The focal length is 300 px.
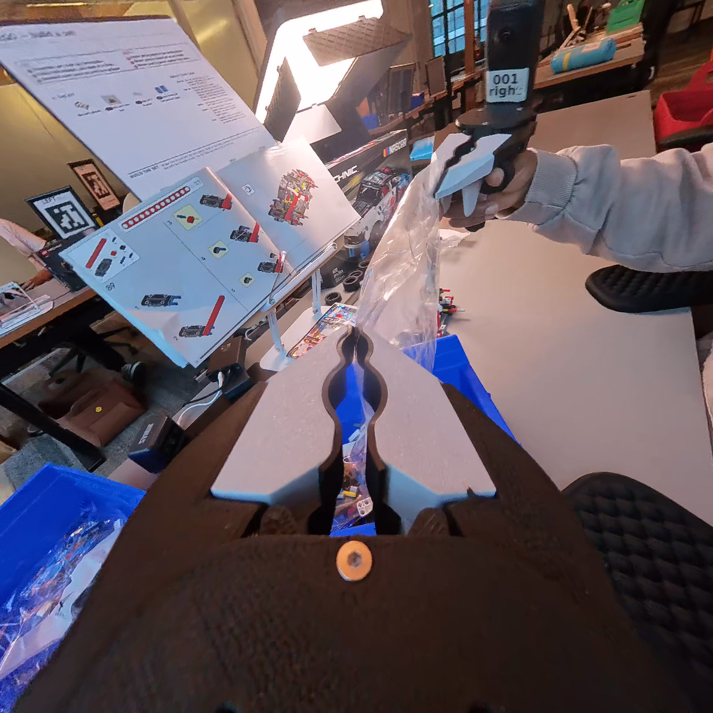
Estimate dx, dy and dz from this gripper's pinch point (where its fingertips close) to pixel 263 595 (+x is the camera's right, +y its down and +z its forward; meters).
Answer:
(-0.014, 0.051, -0.107)

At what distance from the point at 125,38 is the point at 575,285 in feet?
2.745

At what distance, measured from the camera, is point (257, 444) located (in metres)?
0.075

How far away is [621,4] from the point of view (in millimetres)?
3521

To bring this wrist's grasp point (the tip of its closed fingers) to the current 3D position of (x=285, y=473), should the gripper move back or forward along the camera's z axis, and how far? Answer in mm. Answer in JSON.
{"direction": "back", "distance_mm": 85}

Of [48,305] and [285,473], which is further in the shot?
[48,305]

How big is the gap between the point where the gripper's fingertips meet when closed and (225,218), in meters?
0.400

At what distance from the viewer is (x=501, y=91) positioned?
0.308 m

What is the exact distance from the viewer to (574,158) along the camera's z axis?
34.9 cm

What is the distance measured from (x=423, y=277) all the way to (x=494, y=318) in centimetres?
45.1

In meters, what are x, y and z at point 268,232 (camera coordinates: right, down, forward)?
(-0.148, -0.209, 0.505)

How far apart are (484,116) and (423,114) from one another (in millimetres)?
4218

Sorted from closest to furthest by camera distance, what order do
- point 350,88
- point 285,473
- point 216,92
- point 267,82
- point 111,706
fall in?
point 111,706 < point 285,473 < point 216,92 < point 267,82 < point 350,88

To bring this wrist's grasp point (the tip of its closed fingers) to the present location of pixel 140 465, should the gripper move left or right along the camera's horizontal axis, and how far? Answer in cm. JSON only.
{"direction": "left", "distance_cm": 34.8}

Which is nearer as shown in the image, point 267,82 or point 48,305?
point 267,82

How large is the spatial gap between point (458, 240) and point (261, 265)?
1.728 ft

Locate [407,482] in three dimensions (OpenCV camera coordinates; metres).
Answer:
(0.011, 0.028, 0.067)

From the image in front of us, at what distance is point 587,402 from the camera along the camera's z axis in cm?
39.0

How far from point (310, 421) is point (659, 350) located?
0.548 metres

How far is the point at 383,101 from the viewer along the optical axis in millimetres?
2835

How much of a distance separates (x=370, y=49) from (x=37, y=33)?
45.4 centimetres

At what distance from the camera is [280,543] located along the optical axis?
0.052 metres

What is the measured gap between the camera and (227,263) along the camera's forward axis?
44.7 cm

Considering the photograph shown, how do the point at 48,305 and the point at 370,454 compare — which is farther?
the point at 48,305

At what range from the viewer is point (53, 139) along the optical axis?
2.622 m

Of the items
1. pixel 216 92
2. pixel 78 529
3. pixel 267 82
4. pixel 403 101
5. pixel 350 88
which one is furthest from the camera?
pixel 403 101

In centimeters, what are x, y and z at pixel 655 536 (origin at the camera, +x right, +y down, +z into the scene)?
(26.4, 15.9, 26.4)
